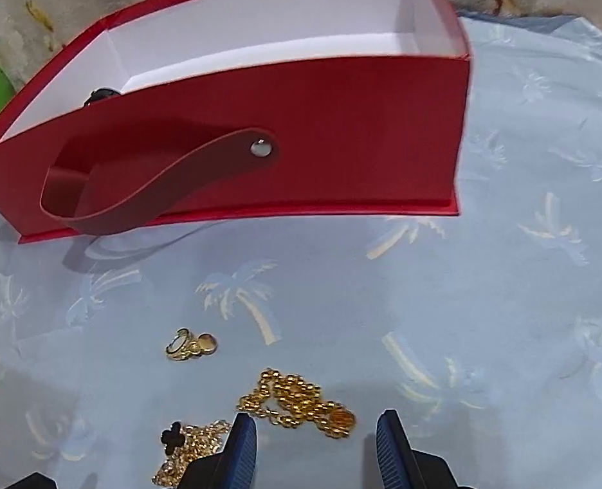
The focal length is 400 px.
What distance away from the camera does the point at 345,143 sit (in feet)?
0.61

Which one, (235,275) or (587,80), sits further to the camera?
(587,80)

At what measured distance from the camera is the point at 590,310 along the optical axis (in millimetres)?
150

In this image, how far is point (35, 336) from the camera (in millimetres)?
192

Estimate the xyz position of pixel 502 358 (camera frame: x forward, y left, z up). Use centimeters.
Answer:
(14.2, -8.2, -4.3)

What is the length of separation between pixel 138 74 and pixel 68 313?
1.068 feet

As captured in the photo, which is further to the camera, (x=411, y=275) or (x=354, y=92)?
(x=411, y=275)

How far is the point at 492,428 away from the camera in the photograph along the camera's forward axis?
12.2 centimetres

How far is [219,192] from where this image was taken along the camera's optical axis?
22.1 cm

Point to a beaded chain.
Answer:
[296,402]

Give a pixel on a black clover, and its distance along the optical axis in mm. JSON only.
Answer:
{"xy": [172, 437], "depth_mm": 137}

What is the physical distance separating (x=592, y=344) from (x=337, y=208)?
0.484ft

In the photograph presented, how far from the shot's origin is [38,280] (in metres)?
0.23

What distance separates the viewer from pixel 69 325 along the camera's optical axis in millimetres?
193

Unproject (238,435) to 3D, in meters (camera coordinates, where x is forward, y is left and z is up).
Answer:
(0.100, 0.018, -0.052)

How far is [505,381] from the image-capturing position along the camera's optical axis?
13.4 centimetres

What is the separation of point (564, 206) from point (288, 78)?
0.17 m

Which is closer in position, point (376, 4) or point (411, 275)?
point (411, 275)

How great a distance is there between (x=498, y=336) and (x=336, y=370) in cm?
7.0
